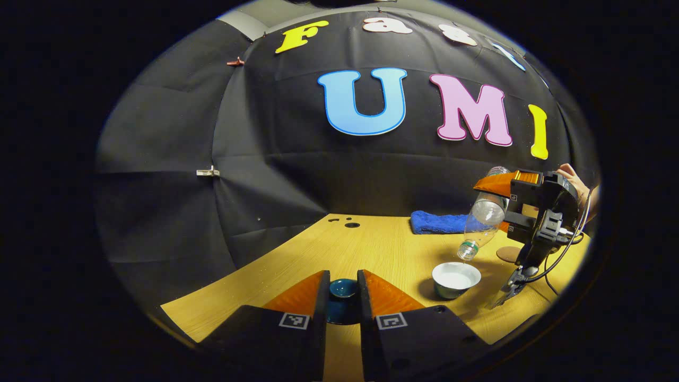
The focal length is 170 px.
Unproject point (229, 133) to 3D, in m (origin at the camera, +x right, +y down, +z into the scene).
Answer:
(-0.436, -0.266, 0.526)

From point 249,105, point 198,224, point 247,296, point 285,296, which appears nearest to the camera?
point 285,296

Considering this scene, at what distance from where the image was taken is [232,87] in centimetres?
47.8

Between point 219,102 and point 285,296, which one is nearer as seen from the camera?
point 285,296

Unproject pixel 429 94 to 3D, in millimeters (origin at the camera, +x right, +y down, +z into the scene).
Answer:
(314, -388, 423)

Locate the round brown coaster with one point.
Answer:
(508, 253)

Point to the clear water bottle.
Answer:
(480, 225)

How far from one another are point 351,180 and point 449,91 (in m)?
0.540

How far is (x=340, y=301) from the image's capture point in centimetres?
10.3

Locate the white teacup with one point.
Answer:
(456,278)

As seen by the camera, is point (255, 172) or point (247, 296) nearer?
point (247, 296)

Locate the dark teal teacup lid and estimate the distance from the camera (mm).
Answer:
(342,291), 111 mm

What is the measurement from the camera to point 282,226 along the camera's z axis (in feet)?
2.423

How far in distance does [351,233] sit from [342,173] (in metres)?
0.249

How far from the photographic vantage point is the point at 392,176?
0.568m

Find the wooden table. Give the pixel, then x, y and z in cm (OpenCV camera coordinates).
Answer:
[371, 249], at (8.0, 16.0, 39.0)

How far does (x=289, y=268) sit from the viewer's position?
0.974 feet

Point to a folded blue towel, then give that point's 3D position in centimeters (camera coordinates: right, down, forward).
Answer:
[437, 223], at (32.5, 11.3, 47.8)

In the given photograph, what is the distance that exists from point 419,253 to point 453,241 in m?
0.128

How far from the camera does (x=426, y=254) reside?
0.333 metres

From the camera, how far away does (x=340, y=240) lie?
46.1 cm

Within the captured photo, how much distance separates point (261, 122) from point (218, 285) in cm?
67.7

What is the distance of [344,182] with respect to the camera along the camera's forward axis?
2.089 feet
